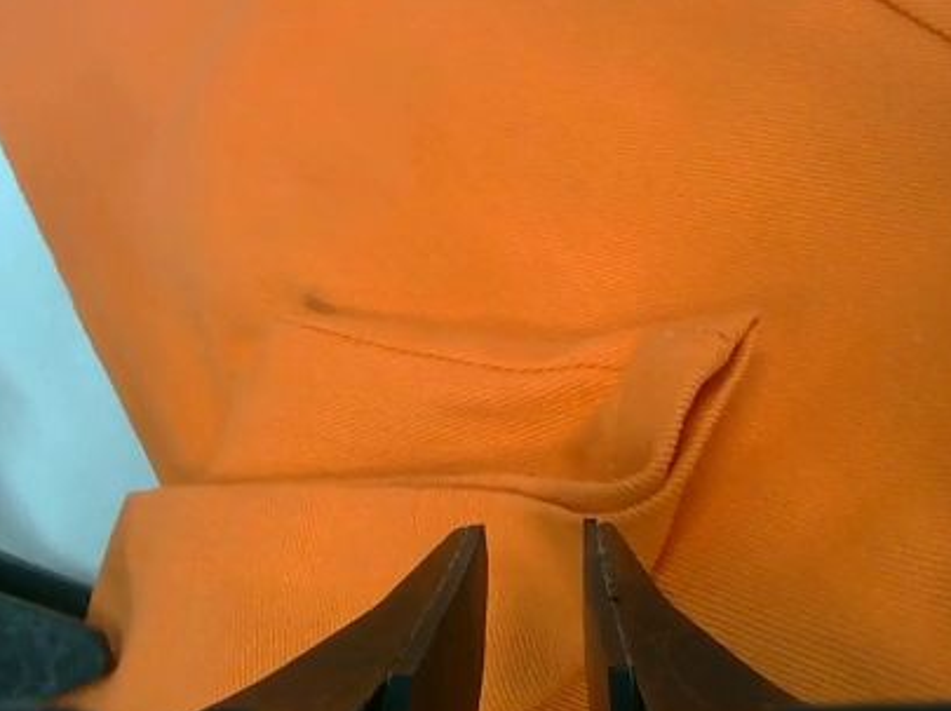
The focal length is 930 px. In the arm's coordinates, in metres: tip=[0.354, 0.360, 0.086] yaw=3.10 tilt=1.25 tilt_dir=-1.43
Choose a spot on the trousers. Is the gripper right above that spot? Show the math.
Trousers: at (513, 167)
Where the gripper would land: (667, 593)
Offset right in the image ≈ -0.035 m
Offset up in the image ≈ 0.111 m
Image right, in the arm's axes = (cos(yaw), sin(yaw)) = (cos(3.10), sin(3.10)) = (-0.999, 0.042)
Image up, in the arm's axes = (-sin(yaw), cos(yaw)) = (-0.042, -0.999)
Move = offset right * image right + offset up * image up = -0.035 * (-0.999, 0.042) + 0.111 * (-0.042, -0.999) = (0.030, -0.112) m
New position = tip + move = (0.354, 0.360) + (0.030, -0.112) = (0.384, 0.248) m
Length of the move = sqrt(0.030^2 + (-0.112)^2) = 0.116 m
Lined up (within 0.02 m)? 0.116 >= 0.02, so no
